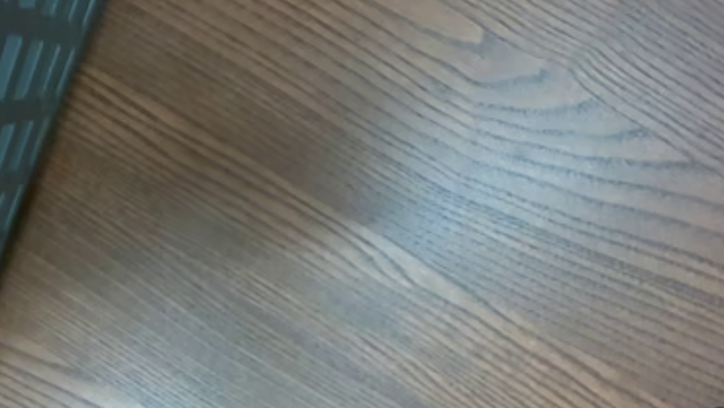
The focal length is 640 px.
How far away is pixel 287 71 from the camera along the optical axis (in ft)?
1.132

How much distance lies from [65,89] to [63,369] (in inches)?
6.50

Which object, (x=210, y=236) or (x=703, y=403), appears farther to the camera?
(x=703, y=403)

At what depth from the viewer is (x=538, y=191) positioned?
14.17 inches

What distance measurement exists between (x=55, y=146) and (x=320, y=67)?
0.508 ft

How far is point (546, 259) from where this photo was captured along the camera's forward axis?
1.198 feet

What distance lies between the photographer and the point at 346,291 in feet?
1.188

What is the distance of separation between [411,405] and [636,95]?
21.0 centimetres

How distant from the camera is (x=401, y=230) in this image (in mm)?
359

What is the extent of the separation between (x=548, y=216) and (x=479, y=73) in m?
0.087

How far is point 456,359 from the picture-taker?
370mm

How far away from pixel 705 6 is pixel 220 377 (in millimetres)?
330

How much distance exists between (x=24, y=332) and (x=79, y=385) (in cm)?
4.5

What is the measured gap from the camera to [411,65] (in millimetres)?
348

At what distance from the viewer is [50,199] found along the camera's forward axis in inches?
13.66

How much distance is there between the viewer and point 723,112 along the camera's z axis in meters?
0.359

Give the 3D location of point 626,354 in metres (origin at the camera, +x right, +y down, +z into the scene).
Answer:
(0.148, 0.085, 0.374)

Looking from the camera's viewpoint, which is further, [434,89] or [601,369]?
[601,369]

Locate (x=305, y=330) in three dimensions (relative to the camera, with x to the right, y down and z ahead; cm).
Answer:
(-3.4, 7.3, 36.4)

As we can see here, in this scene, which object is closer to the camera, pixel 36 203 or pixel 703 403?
pixel 36 203

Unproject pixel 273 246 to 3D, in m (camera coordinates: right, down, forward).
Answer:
(-0.051, 0.024, 0.357)
